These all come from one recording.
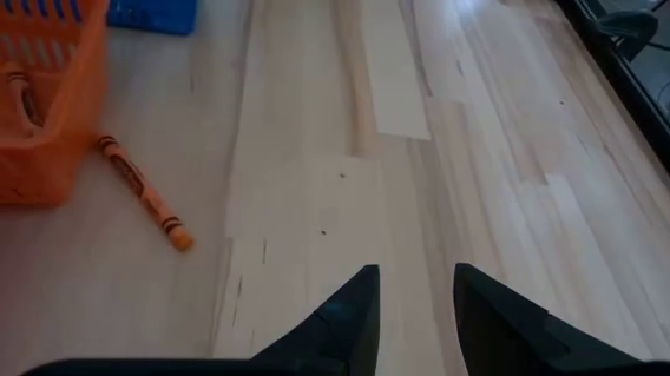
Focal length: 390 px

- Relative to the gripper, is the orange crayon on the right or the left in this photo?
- left
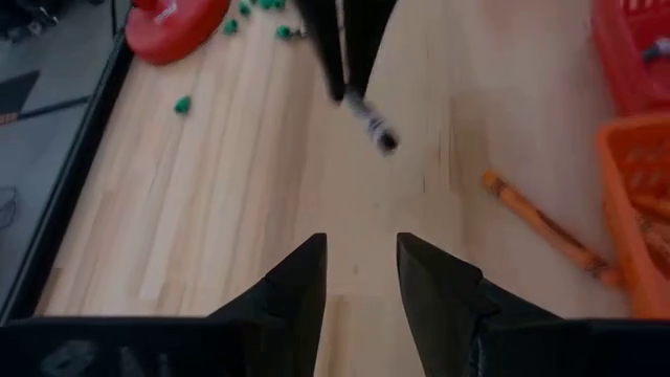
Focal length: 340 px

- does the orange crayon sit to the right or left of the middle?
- right
